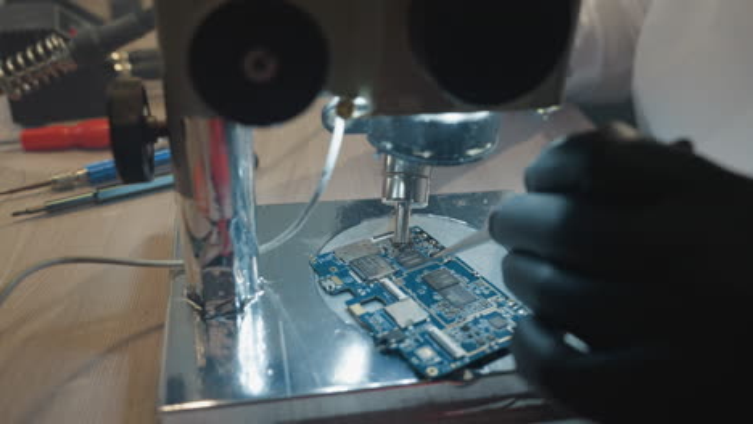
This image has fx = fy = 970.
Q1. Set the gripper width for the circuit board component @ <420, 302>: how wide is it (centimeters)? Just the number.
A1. 4.8

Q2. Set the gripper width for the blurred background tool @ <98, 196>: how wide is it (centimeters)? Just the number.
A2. 0.8

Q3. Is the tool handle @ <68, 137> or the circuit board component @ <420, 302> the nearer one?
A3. circuit board component

